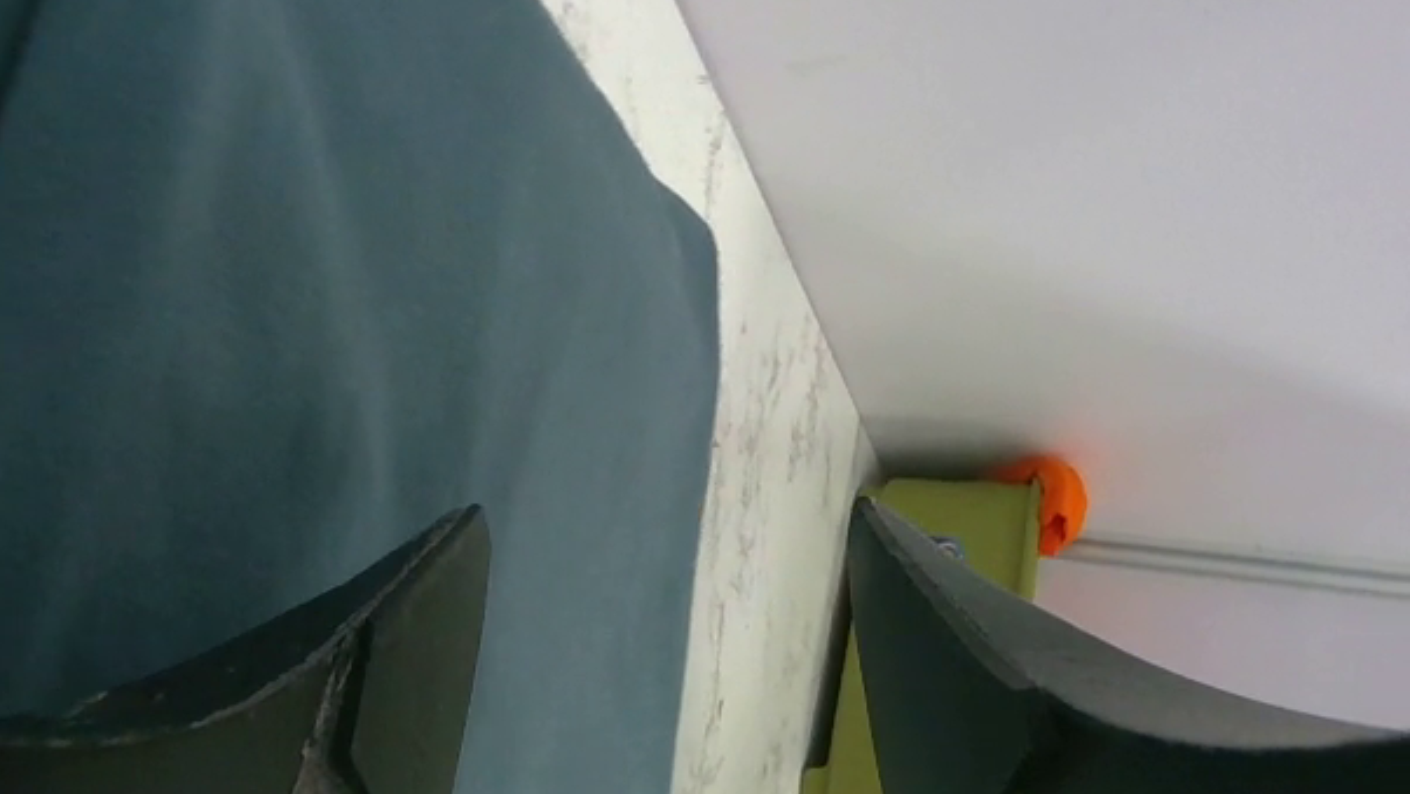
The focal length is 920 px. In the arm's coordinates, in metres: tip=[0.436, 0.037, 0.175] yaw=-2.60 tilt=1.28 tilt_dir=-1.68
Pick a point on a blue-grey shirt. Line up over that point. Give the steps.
Blue-grey shirt: at (263, 317)
Where the gripper would land: (443, 514)
Gap right in the image: about -0.042 m
Gap up in the image: about 0.033 m
Image right, in the arm's axes = (cos(yaw), sin(yaw)) = (cos(-2.60), sin(-2.60)) = (-0.857, -0.516)
Image up, in the arm's axes = (-sin(yaw), cos(yaw)) = (0.516, -0.857)
Move = gap right * image right + gap up * image up = -0.042 * (-0.857, -0.516) + 0.033 * (0.516, -0.857) = (0.053, -0.007) m
Goal = tip + move = (0.436, 0.037) + (0.053, -0.007) = (0.489, 0.030) m
Distance to move = sqrt(0.053^2 + (-0.007)^2) = 0.053 m
Lined up to begin with (within 0.02 m)? 0.053 >= 0.02, so no
